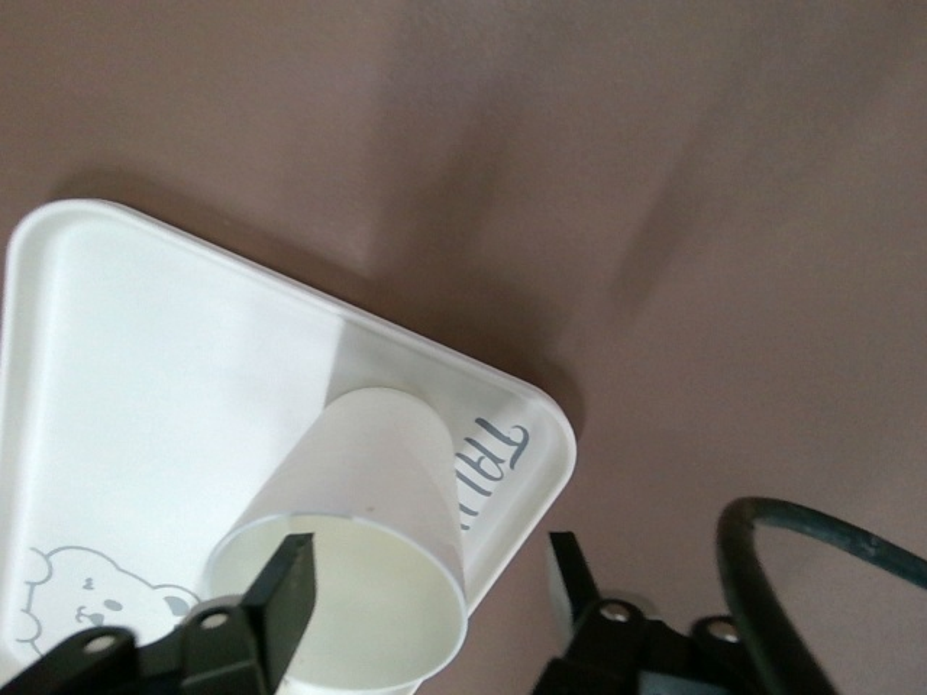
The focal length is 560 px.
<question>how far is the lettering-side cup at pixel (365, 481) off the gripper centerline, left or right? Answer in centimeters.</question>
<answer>left 1.7</answer>
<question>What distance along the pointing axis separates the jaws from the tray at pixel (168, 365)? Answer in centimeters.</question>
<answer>6.4</answer>
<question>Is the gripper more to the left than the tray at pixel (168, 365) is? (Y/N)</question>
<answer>N</answer>
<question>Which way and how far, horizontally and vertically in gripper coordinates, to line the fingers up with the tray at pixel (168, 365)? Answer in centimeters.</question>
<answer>left 10.7, up 4.7</answer>
